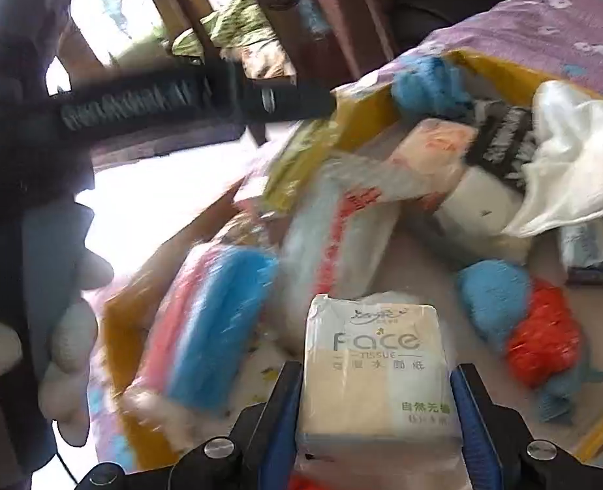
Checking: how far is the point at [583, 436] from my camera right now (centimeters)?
12.0cm
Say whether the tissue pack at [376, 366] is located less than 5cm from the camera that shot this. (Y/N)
N
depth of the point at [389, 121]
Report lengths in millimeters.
278mm
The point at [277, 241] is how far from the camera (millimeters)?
207mm
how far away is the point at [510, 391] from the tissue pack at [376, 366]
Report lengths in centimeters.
7.9cm
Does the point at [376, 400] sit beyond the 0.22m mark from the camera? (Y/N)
N
